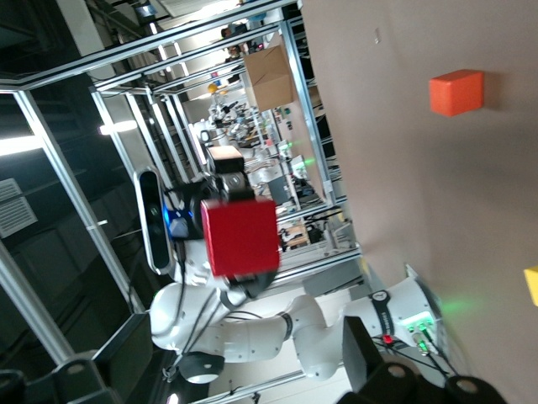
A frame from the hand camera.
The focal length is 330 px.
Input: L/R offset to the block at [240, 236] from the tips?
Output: left 0.4in
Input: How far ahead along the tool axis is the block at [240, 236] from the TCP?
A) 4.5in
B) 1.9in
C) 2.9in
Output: C)
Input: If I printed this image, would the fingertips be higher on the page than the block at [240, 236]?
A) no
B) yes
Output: A)
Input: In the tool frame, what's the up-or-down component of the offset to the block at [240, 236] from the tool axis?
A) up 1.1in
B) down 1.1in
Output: A)
